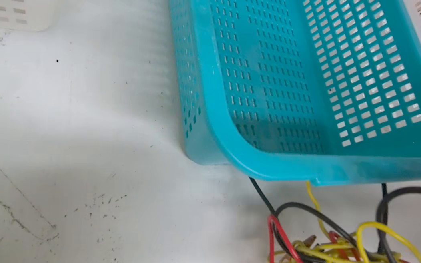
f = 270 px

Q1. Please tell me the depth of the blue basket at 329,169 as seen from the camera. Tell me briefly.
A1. Roughly 5.9 inches.

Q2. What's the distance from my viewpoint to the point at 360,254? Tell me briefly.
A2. Roughly 5.9 inches.

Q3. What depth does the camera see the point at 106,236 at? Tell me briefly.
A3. Somewhere near 7.0 inches.

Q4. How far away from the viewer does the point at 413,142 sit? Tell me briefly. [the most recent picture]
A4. Looks like 10.4 inches.

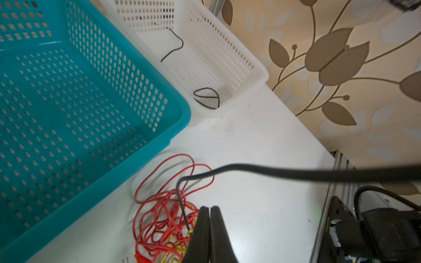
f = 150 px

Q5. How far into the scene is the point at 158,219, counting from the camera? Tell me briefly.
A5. Around 8.7 inches.

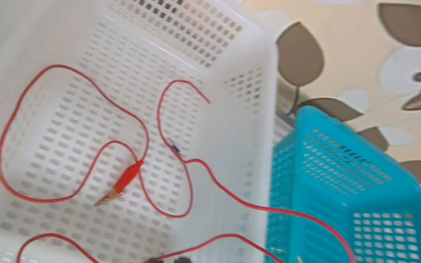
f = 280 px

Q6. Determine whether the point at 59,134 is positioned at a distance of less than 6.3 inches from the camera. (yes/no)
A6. No

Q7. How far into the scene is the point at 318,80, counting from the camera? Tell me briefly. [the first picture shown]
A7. Estimated at 13.8 inches.

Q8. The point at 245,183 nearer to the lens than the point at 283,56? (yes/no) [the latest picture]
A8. Yes

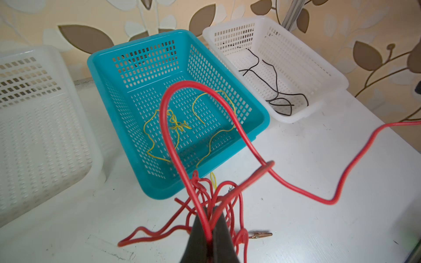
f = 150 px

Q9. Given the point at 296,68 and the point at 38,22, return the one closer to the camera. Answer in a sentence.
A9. The point at 38,22 is nearer the lens.

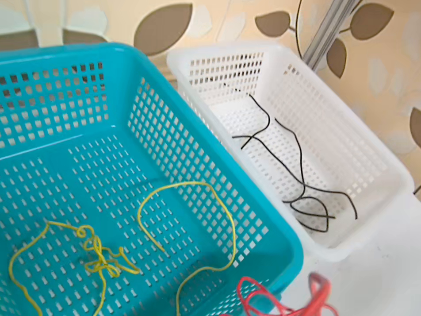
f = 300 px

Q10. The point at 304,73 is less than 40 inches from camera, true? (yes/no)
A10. Yes

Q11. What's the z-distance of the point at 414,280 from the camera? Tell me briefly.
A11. Somewhere near 17.3 inches.

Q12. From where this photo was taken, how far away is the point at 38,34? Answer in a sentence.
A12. Its depth is about 17.1 inches.

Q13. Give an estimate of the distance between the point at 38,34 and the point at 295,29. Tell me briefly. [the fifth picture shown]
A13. Just about 20.3 inches.

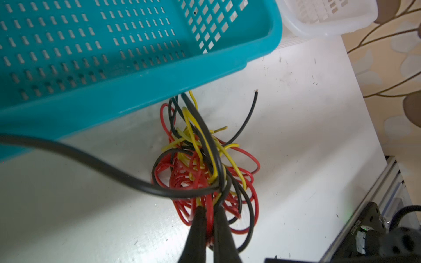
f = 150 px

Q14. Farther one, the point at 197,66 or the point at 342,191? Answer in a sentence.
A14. The point at 342,191 is the more distant one.

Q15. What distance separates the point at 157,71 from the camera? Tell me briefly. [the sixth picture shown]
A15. About 3.1 inches.

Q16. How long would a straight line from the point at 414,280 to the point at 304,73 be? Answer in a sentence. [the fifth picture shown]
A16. My estimate is 15.0 inches.

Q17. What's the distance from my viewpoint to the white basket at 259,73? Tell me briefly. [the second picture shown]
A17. About 14.9 inches from the camera.

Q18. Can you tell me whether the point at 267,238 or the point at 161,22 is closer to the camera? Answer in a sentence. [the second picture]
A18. The point at 267,238 is nearer.

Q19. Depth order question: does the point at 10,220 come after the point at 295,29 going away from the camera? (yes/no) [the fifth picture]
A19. No

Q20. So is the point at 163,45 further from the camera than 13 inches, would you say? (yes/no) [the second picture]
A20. Yes

